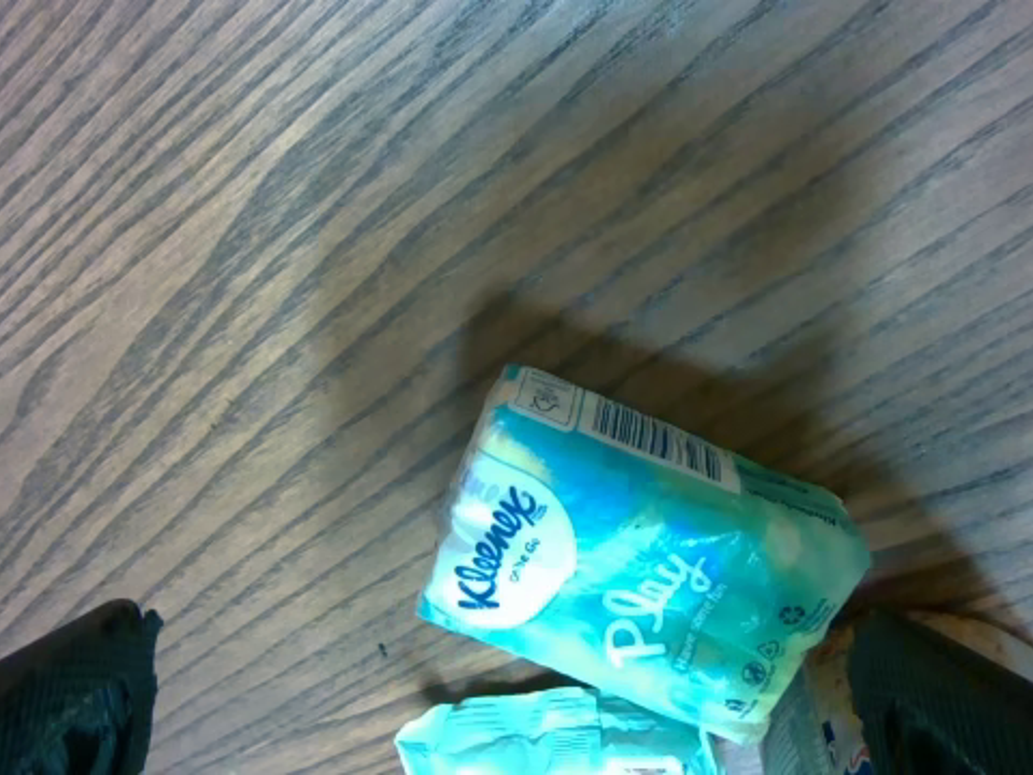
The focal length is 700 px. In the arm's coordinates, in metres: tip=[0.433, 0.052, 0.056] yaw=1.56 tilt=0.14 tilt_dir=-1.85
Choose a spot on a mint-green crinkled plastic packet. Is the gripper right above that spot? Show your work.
Mint-green crinkled plastic packet: at (646, 562)
Going straight down, the gripper lands at: (541, 521)
Error right in the picture ~ 0.018 m
Error up in the picture ~ -0.006 m
Picture right, in the arm's axes = (cos(yaw), sin(yaw)) = (cos(1.56), sin(1.56)) = (0.011, 1.000)
Picture up, in the arm's axes = (-sin(yaw), cos(yaw)) = (-1.000, 0.011)
Move = error right * picture right + error up * picture up = 0.018 * (0.011, 1.000) + (-0.006) * (-1.000, 0.011) = (0.006, 0.018) m
Goal = tip + move = (0.433, 0.052) + (0.006, 0.018) = (0.439, 0.070) m
Length of the move = sqrt(0.006**2 + 0.018**2) = 0.019 m
Lined up (within 0.02 m)? 0.019 < 0.02, so yes
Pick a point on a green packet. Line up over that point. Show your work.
Green packet: at (571, 730)
Going straight down, the gripper lands at: (541, 521)
Error right in the picture ~ 0.006 m
Error up in the picture ~ -0.084 m
Picture right, in the arm's axes = (cos(yaw), sin(yaw)) = (cos(1.56), sin(1.56)) = (0.011, 1.000)
Picture up, in the arm's axes = (-sin(yaw), cos(yaw)) = (-1.000, 0.011)
Move = error right * picture right + error up * picture up = 0.006 * (0.011, 1.000) + (-0.084) * (-1.000, 0.011) = (0.084, 0.005) m
Goal = tip + move = (0.433, 0.052) + (0.084, 0.005) = (0.517, 0.057) m
Length of the move = sqrt(0.084**2 + 0.005**2) = 0.084 m
Lined up before moving (within 0.02 m)? 0.084 >= 0.02, so no
